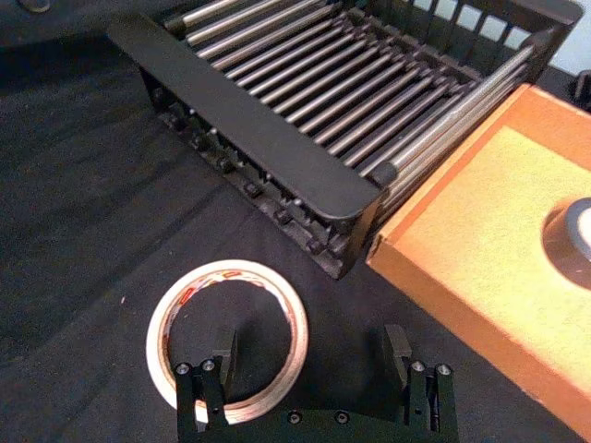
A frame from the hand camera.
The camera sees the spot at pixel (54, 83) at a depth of 34.6 centimeters.
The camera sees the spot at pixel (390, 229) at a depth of 21.5 centimeters.
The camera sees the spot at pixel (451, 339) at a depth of 22.2 centimeters.
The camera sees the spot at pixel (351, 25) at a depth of 38.1 centimeters.
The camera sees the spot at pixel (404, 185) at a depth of 21.5 centimeters.
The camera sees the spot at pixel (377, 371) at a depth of 21.1 centimeters.
